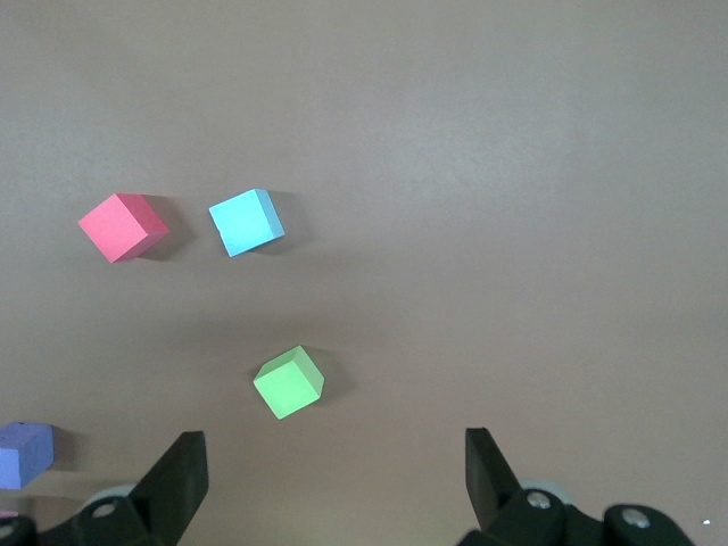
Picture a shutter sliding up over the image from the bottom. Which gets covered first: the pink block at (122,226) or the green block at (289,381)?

the green block

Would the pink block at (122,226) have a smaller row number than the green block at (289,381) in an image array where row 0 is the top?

yes

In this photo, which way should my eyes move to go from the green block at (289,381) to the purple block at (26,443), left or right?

left

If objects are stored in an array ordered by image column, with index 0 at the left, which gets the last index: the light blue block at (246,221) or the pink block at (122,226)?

the light blue block

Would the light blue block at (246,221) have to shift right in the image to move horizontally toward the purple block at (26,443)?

no

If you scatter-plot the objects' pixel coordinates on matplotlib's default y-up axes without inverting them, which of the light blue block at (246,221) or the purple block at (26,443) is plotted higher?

the purple block

